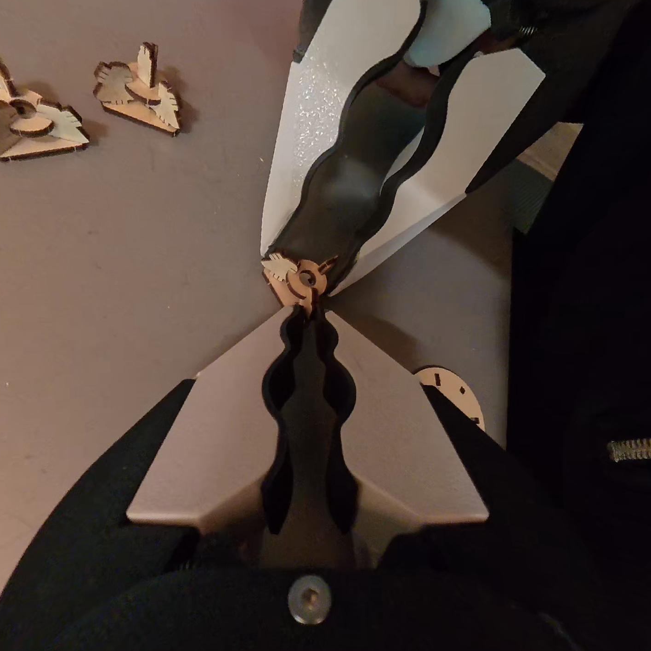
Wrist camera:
Is the spot at pixel (x=28, y=534) more remote from the camera than the spot at pixel (x=185, y=235)?
(a) No
(b) Yes

a

Which one is more distant from the lens: the spot at pixel (x=222, y=191) or the spot at pixel (x=336, y=36)?
(a) the spot at pixel (x=336, y=36)
(b) the spot at pixel (x=222, y=191)

b

Which object lies further away from the lens, the spot at pixel (x=431, y=166) or the spot at pixel (x=648, y=95)?
(a) the spot at pixel (x=648, y=95)
(b) the spot at pixel (x=431, y=166)

a

